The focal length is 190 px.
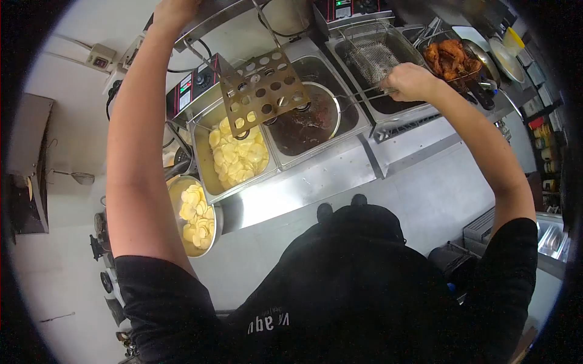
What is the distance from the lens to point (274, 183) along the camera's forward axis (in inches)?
25.94

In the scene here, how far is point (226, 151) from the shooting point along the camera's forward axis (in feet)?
2.118

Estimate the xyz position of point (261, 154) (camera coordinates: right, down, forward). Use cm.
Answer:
(-9.5, -11.8, 60.6)

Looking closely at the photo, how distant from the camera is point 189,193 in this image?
744mm

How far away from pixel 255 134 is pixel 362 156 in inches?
14.49

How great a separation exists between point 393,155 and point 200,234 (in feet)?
2.708

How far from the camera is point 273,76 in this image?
353 millimetres

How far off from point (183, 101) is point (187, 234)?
559mm

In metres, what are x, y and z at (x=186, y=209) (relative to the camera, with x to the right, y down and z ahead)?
(-0.474, 0.089, 0.752)

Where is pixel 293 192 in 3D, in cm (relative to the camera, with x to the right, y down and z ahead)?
(1.0, 0.6, 65.0)

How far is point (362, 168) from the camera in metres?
0.580

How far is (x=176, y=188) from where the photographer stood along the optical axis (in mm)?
746

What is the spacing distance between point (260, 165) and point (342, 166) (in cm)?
27.0

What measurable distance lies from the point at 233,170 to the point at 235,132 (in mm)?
289

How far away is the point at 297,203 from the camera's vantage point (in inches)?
26.05

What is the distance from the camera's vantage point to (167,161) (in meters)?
0.780

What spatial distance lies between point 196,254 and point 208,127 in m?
0.562

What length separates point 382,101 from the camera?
1.810 feet
